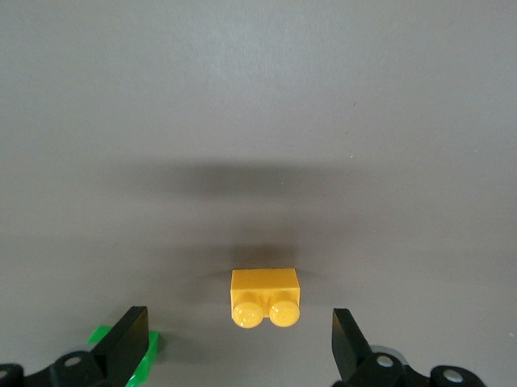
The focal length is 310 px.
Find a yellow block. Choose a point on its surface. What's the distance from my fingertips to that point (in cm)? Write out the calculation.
Where the fingertips would meet: at (241, 315), depth ~ 16.4 cm
Yellow block: at (262, 293), depth ~ 27.8 cm
Ahead = object depth - fingertip depth = 27.8 - 16.4 = 11.4 cm
Right of the fingertips ~ 1.2 cm
Down from the fingertips ~ 2.4 cm
Total distance = sqrt(ahead**2 + right**2 + down**2) = sqrt(11.4**2 + 1.2**2 + 2.4**2) = 11.7 cm
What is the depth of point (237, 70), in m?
0.259
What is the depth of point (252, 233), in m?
0.299
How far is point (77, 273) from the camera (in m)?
0.304
